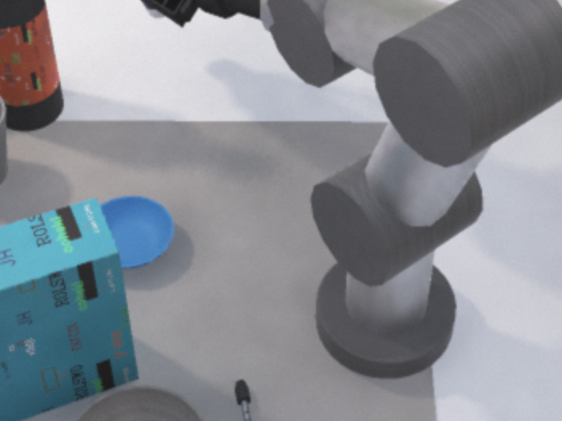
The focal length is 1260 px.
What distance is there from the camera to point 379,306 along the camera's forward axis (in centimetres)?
113.3

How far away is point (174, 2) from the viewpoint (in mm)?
1236

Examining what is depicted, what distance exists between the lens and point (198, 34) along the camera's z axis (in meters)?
1.48

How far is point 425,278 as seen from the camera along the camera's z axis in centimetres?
112.1

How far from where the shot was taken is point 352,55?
104.9cm

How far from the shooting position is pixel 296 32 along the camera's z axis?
114.8 centimetres

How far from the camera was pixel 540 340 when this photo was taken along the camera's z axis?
3.950 feet

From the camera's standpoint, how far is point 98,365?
1135 millimetres
